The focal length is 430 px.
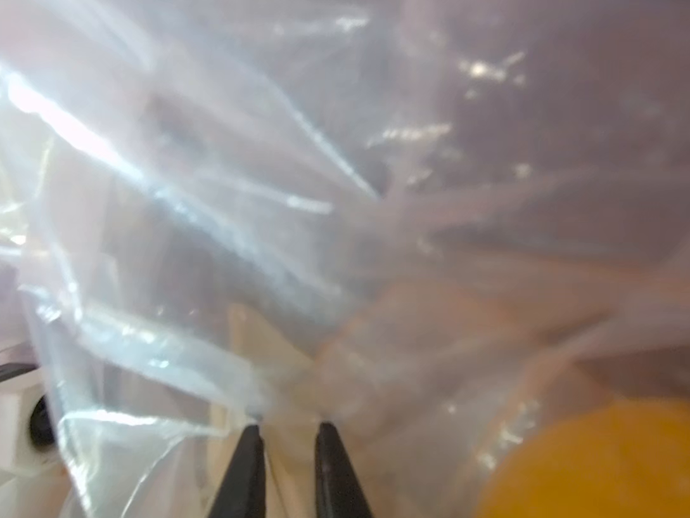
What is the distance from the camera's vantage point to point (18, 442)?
0.15m

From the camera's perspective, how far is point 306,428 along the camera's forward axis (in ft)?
0.42

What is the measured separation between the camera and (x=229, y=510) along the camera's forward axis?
7.3cm

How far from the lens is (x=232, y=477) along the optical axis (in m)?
0.08

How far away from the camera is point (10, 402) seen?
0.15 meters
